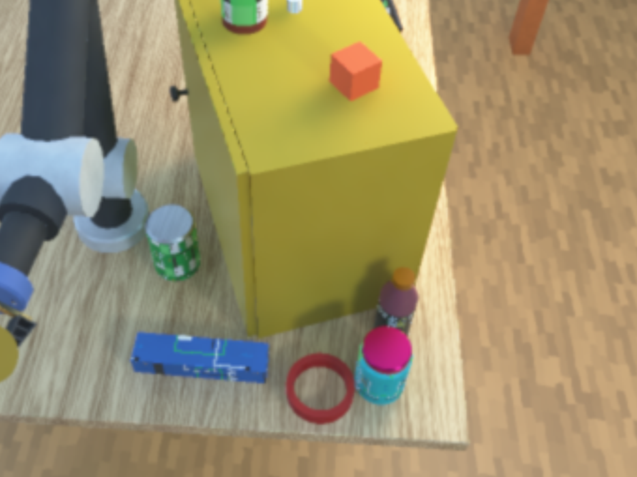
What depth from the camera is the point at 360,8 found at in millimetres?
989

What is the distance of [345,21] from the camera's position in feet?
3.185

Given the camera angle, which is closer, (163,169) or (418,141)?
(418,141)

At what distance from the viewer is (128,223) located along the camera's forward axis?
3.873 ft

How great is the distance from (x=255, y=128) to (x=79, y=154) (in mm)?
200

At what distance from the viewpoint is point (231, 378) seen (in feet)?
3.481

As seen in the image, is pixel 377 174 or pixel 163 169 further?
pixel 163 169

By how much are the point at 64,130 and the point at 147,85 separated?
2.062 ft

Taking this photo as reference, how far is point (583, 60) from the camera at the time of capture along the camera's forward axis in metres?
2.743

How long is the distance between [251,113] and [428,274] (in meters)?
0.463

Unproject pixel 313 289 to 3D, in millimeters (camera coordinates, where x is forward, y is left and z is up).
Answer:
(1043, 7, -70)

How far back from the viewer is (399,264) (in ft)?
3.494

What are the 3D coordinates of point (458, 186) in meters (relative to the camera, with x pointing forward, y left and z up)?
(2.355, -0.443, 0.170)

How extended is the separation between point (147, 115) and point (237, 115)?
1.877ft

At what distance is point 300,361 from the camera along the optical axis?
106.3 cm

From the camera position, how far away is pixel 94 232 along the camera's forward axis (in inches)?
45.93
